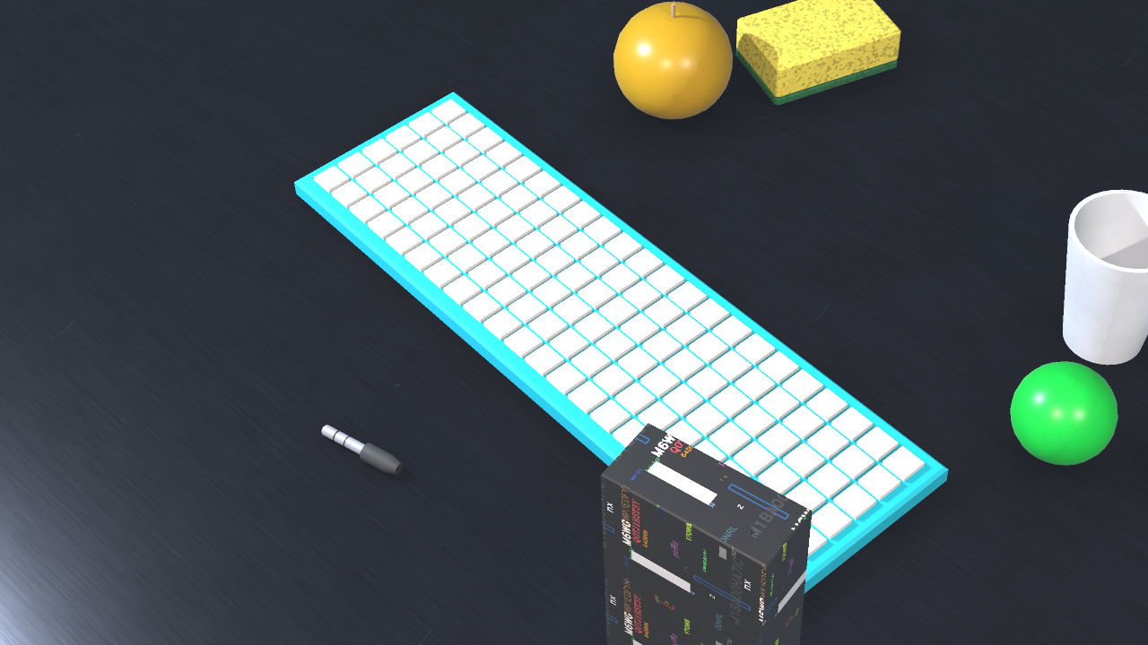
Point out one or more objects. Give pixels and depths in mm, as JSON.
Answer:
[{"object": "ball", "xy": [1064, 413], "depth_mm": 996}, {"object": "sponge", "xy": [816, 46], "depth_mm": 1238}]

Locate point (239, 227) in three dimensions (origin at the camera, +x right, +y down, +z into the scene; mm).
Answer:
(-212, -60, 1186)

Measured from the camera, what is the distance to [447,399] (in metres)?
1.083

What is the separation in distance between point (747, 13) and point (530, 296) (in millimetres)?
322

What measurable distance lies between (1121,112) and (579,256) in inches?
15.03

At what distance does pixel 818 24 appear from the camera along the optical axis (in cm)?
125.3

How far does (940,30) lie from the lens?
1296mm

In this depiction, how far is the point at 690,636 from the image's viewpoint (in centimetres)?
84.6

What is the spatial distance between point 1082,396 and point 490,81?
0.475 meters

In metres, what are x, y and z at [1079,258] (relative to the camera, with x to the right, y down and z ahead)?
(0.278, -0.035, 1.032)

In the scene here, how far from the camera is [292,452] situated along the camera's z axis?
3.477ft

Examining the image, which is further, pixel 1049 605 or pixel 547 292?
pixel 547 292

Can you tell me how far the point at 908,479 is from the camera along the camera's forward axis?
3.328 feet

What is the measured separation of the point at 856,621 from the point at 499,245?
328 mm

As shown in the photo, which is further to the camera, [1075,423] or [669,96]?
[669,96]

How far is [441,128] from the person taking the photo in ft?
3.997

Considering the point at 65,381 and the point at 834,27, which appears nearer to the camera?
the point at 65,381

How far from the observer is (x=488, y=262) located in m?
1.133
